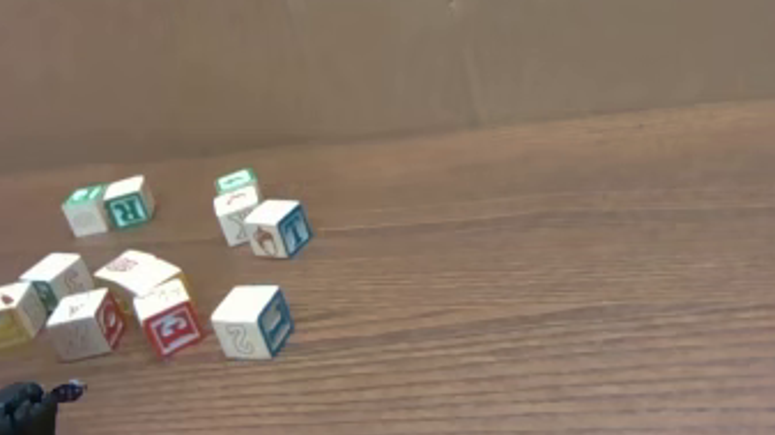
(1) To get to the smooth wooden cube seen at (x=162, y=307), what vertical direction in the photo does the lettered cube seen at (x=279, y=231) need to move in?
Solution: Down.
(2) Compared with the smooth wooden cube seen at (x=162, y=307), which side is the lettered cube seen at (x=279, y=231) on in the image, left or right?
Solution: Right.
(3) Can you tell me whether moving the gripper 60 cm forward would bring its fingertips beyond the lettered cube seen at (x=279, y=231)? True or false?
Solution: True.
